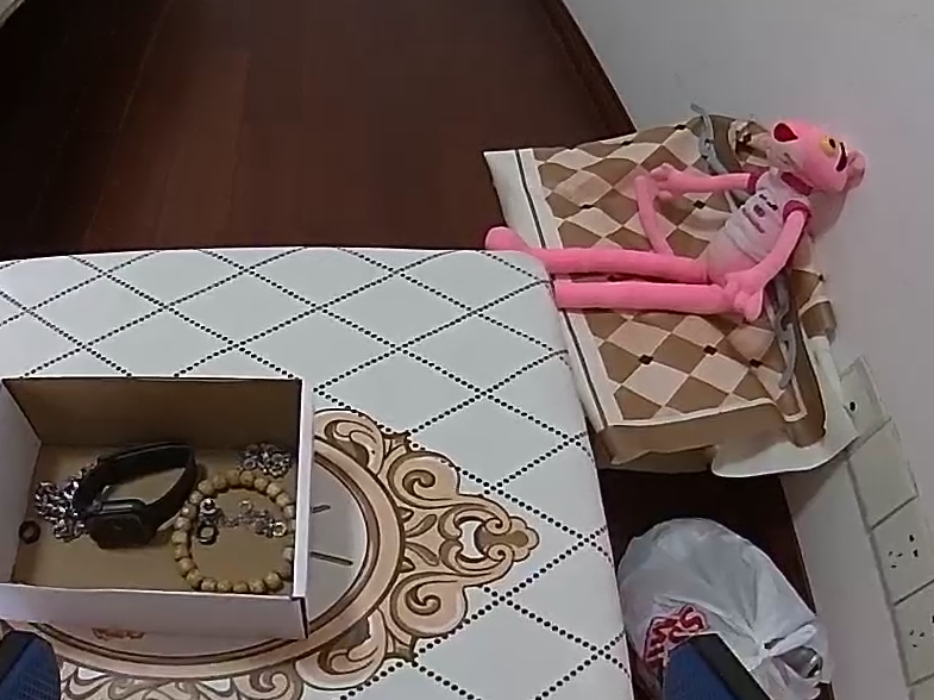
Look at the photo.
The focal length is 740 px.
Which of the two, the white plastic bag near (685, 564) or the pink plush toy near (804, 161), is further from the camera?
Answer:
white plastic bag
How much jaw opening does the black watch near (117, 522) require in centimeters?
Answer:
7.1
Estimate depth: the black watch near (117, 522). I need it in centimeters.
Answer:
38.2
